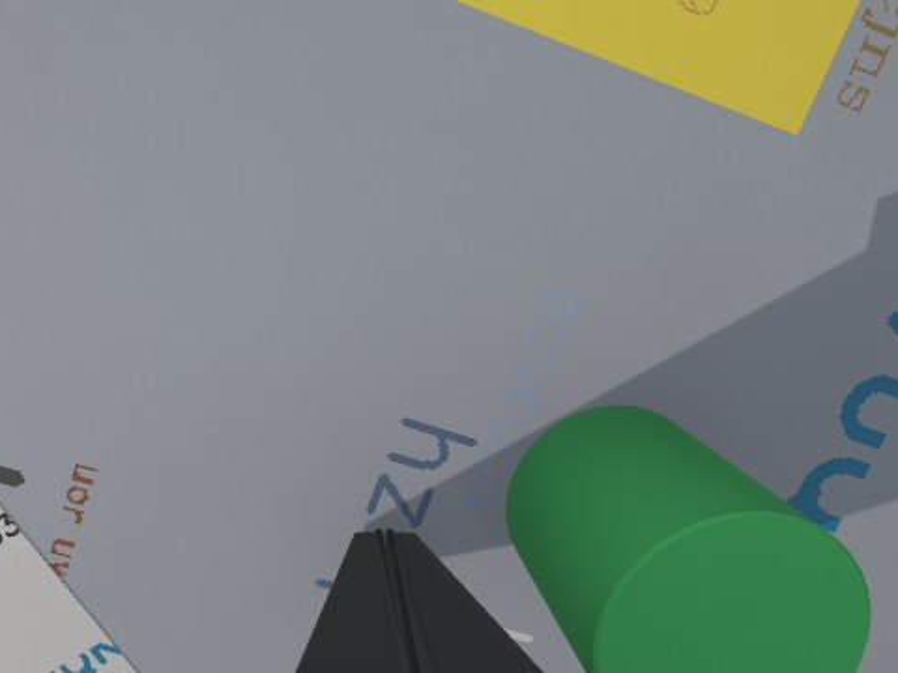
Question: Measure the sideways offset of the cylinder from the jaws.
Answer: Lining my fingers up with the cylinder takes a sideways move of 1.1 inches right.

